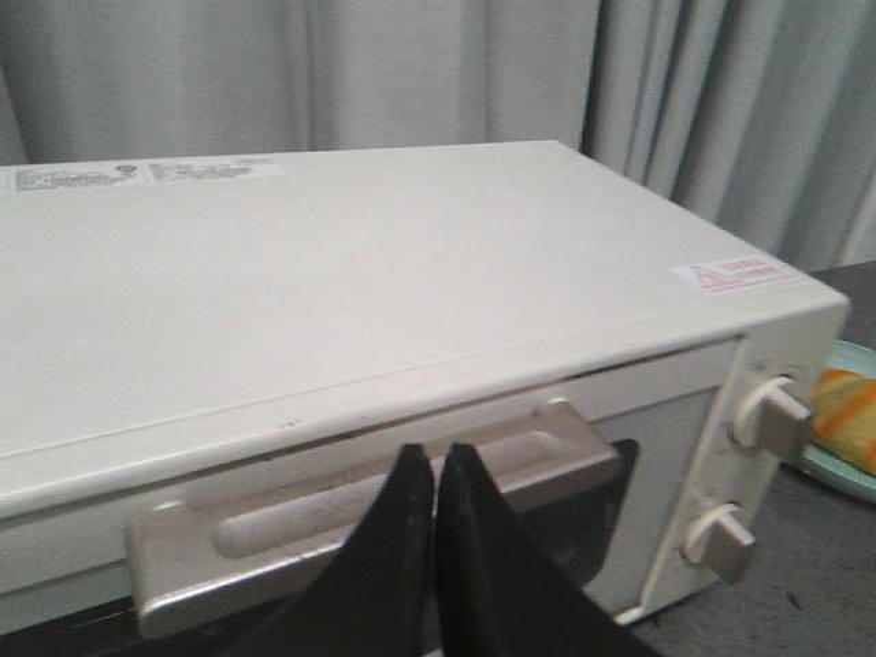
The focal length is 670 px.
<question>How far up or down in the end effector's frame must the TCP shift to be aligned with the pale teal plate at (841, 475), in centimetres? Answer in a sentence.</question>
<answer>It's 19.8 cm down.</answer>
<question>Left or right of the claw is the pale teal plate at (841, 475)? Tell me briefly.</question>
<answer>Right, no doubt.</answer>
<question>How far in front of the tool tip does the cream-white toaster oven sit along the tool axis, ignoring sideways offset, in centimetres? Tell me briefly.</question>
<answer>Around 9.0 cm to go.</answer>
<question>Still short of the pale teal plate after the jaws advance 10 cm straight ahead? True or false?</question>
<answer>True</answer>
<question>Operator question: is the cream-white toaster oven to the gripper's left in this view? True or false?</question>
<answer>True</answer>
